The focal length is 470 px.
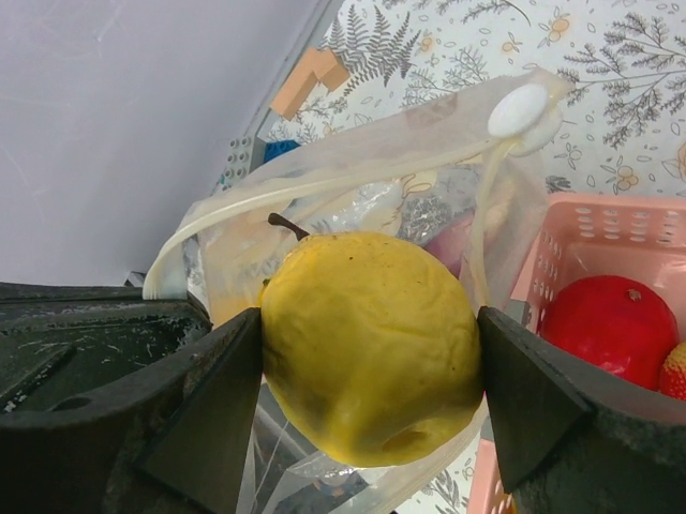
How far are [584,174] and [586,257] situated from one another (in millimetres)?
63

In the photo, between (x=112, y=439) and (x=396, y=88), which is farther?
(x=396, y=88)

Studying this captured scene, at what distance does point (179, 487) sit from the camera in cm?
8.6

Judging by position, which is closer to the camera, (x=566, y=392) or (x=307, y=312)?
(x=566, y=392)

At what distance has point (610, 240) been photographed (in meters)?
0.295

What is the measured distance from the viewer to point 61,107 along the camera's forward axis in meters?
0.444

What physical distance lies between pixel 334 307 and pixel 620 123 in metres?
0.307

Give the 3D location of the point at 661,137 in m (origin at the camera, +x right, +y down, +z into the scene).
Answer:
(0.221, -0.083, 0.306)

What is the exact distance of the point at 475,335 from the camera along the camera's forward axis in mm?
129

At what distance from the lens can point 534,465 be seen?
95 millimetres

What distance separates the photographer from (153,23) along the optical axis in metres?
0.463

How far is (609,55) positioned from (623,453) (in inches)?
14.45

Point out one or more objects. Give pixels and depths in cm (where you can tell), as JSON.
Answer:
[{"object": "bag", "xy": [387, 150]}, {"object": "yellow pear", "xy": [371, 332], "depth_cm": 11.6}, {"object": "red fruit", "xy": [612, 321], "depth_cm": 23.7}]

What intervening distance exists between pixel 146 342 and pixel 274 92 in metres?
0.457

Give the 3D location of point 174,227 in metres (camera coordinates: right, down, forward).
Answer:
(-0.210, -0.037, 0.595)

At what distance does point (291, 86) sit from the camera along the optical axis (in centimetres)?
48.5

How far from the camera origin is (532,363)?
9.6cm

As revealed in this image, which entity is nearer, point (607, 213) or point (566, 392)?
point (566, 392)
